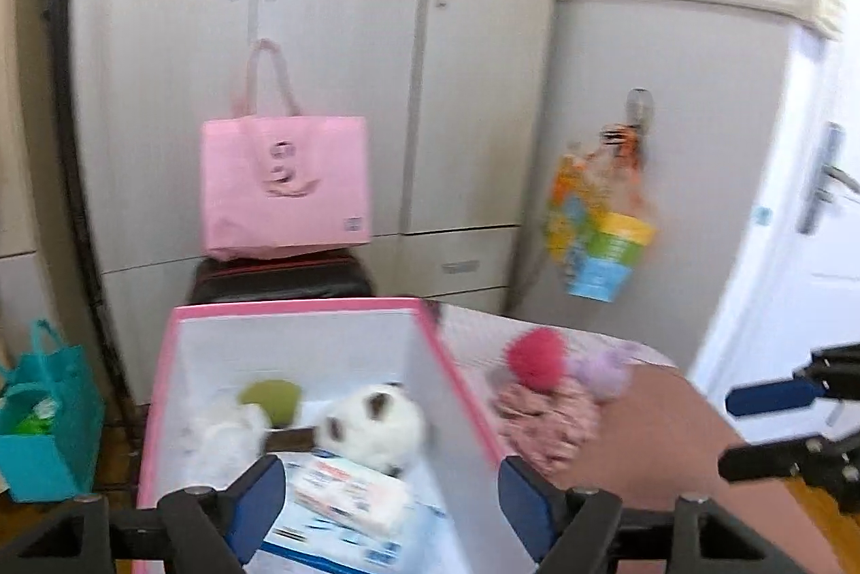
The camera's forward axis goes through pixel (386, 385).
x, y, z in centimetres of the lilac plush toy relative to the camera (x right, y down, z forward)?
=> (21.1, 2.6, 45.7)
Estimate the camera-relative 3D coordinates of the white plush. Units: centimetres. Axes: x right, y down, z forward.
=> (-0.8, 6.0, 36.5)
